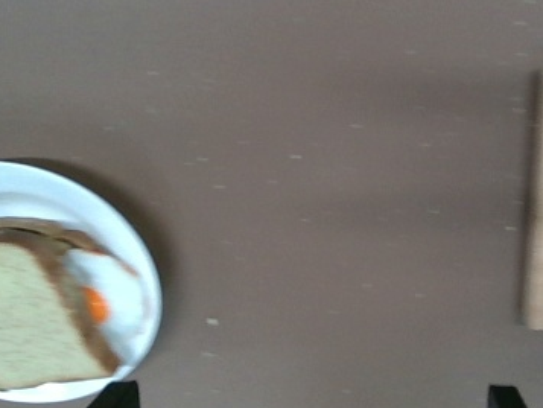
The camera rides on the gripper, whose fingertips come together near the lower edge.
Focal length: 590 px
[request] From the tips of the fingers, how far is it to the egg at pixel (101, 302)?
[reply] Roughly 36.7 cm.
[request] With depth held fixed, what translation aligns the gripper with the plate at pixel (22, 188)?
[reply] Left by 24.6 cm, up by 2.4 cm.
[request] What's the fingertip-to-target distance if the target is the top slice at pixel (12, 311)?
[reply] Roughly 38.7 cm.
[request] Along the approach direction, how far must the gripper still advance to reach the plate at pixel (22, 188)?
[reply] Roughly 29.4 cm.
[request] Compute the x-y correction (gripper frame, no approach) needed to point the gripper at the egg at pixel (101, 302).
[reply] Left by 19.4 cm, down by 7.0 cm.
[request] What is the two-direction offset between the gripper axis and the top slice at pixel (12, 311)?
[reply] Left by 25.3 cm, down by 7.1 cm.
